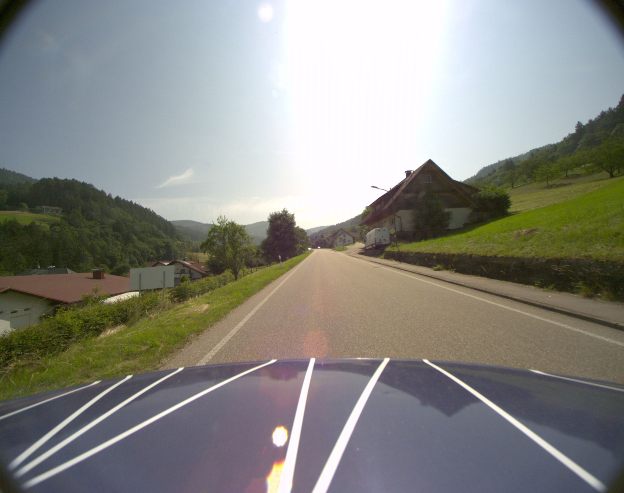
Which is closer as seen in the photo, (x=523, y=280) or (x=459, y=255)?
(x=523, y=280)

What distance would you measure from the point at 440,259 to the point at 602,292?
22.5 feet

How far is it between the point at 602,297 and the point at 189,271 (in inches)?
2385

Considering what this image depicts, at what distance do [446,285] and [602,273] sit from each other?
12.9 feet

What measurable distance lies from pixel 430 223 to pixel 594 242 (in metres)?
23.0

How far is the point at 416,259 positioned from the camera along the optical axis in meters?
14.8

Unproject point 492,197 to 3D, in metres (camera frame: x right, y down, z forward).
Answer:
(25.62, -7.32, 31.38)

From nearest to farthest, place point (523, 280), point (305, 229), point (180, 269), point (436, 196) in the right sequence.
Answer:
point (523, 280) < point (436, 196) < point (180, 269) < point (305, 229)

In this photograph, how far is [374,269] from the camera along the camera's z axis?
1564 centimetres

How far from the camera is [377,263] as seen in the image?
19.3m

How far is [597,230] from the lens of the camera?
6.24 metres

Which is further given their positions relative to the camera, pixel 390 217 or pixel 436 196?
pixel 390 217

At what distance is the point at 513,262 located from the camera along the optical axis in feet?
24.4

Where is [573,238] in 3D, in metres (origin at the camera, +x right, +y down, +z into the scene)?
(7.83, -0.31, 6.59)

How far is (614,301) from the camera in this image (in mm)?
4802

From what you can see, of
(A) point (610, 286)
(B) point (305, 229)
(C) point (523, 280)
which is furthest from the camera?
(B) point (305, 229)

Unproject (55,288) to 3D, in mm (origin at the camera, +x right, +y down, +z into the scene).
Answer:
(-29605, 4539, 25185)

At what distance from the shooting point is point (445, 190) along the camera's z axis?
30.9m

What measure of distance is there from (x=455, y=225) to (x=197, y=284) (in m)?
35.4

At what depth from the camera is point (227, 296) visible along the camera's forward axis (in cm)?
797

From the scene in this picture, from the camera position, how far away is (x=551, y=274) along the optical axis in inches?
246

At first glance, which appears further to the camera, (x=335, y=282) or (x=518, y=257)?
(x=335, y=282)

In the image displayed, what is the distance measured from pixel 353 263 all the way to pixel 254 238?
1339 cm
